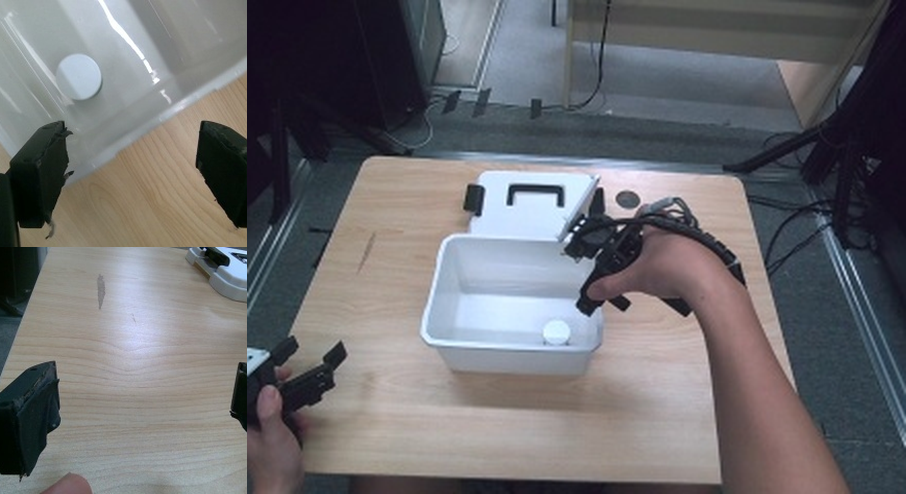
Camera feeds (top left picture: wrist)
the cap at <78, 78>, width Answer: About 40mm
